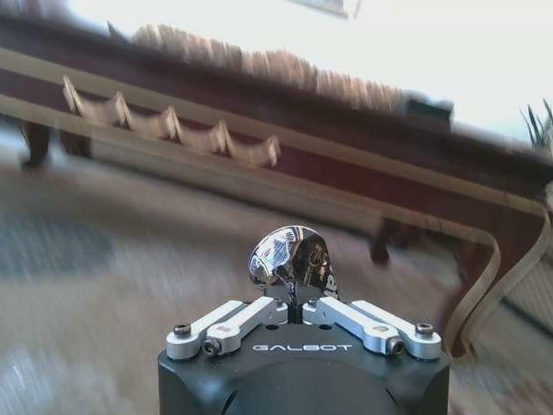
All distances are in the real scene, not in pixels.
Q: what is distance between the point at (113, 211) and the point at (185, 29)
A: 1.66 m.
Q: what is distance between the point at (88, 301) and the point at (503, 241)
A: 0.87 m.
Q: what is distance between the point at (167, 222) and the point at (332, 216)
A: 0.94 m.
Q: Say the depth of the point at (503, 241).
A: 0.79 m.
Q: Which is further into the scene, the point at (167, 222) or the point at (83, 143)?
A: The point at (83, 143).
